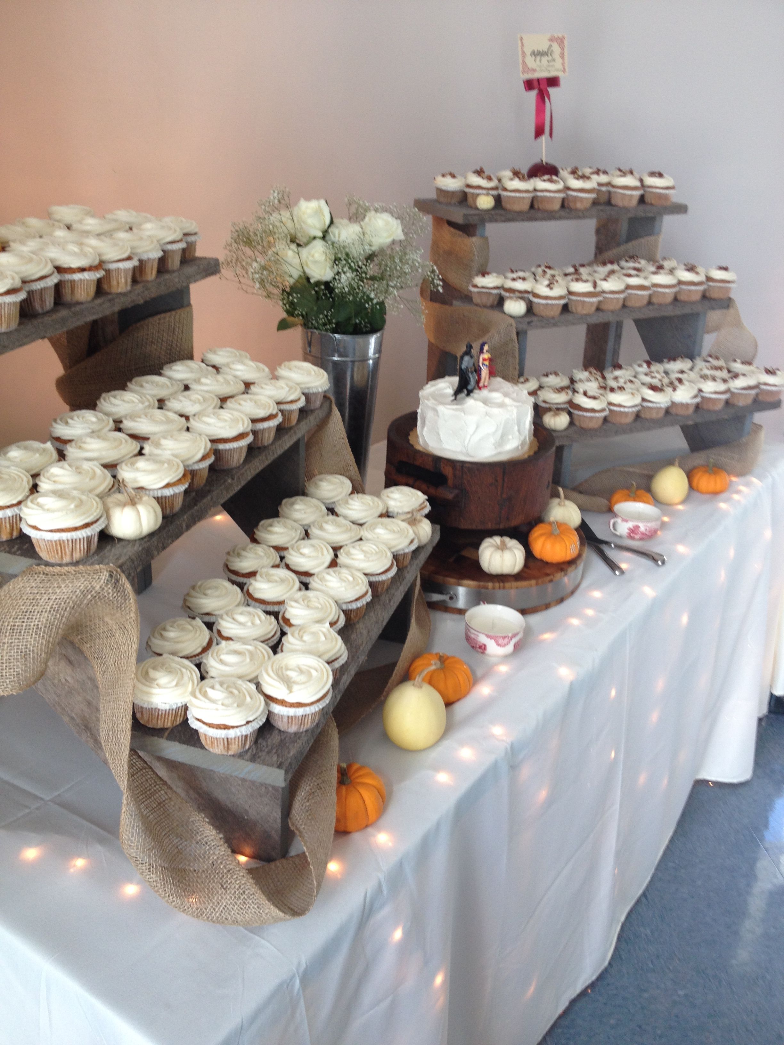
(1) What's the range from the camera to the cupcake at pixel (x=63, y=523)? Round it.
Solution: Maybe 146 centimeters.
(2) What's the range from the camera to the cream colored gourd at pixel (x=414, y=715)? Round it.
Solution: Maybe 171 centimeters.
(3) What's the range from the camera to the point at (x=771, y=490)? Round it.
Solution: Maybe 261 centimeters.
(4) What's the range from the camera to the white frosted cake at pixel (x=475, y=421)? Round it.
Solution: Maybe 204 centimeters.
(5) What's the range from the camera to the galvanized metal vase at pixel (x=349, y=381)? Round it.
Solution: Maybe 214 centimeters.
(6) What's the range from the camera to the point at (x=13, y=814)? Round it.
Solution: Maybe 161 centimeters.
